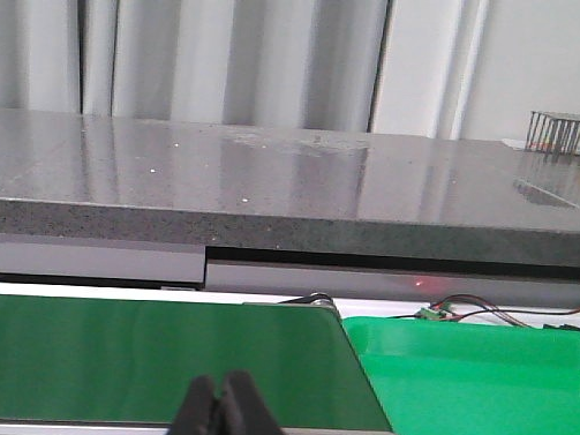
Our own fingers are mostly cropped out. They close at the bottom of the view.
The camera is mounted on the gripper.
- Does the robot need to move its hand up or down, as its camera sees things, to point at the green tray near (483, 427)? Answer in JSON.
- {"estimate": "down"}
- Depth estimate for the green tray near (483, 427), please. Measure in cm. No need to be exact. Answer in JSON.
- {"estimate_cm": 44}
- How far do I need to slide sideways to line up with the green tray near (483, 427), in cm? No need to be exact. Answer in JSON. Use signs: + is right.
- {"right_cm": 20}
